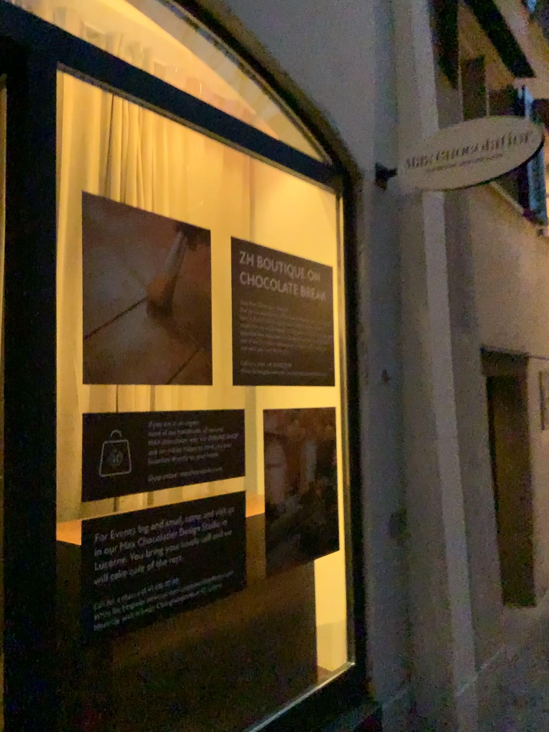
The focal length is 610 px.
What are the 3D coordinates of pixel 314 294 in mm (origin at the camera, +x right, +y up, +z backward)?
(170, 262, -2514)

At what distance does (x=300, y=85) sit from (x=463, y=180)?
0.79m

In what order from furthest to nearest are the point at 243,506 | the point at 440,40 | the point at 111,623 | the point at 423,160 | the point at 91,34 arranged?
the point at 440,40
the point at 423,160
the point at 91,34
the point at 243,506
the point at 111,623

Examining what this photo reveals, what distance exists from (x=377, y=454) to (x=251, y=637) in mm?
964

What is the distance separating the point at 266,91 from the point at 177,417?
52.3 inches

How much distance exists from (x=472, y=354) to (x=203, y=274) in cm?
179

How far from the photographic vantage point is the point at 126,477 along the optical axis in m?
1.72

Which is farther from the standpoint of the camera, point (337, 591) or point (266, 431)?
point (337, 591)

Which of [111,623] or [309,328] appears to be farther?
[309,328]

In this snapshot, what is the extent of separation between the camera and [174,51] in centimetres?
251

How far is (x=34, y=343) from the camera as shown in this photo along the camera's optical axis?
5.04 feet

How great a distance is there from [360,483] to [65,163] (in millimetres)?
1743

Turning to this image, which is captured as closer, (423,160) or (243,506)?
(243,506)

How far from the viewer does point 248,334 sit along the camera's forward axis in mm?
2176

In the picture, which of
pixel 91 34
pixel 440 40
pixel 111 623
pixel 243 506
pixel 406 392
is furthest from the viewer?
pixel 440 40

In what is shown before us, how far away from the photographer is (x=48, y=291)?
5.08 feet

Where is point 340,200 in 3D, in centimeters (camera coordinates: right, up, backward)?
(30, 70, -272)

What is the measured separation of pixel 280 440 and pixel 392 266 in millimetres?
1107

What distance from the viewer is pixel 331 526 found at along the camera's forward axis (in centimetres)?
253

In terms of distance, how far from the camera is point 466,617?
9.66ft

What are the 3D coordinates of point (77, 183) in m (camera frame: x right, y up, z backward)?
(-0.78, 0.69, -2.42)

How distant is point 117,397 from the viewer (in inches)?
80.1

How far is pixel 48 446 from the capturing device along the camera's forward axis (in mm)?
1522
